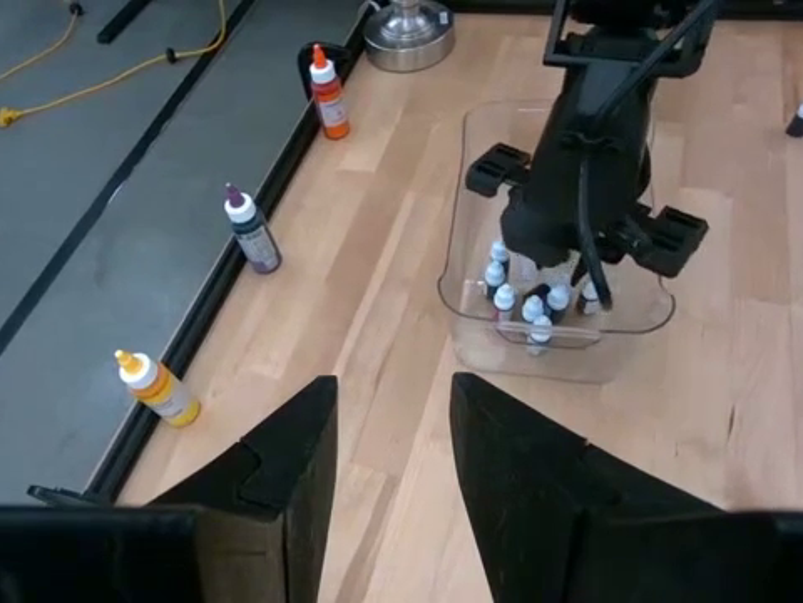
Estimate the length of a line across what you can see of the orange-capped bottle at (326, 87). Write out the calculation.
True span ≈ 11.4 cm
Opposite edges: (316, 46), (339, 138)
Span in the image = √((339 − 316)² + (138 − 46)²) = 95 px
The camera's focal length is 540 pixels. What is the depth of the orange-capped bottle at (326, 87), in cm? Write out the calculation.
Distance from the camera = focal length × true span ÷ span in the image = 540 × 11.4 ÷ 95 = 64.8 cm
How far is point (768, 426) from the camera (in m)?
0.42
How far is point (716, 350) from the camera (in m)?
0.46
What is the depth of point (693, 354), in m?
0.47
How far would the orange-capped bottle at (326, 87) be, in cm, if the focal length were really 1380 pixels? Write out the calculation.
Distance from the camera = focal length × true span ÷ span in the image = 1380 × 11.4 ÷ 95 = 165.6 cm
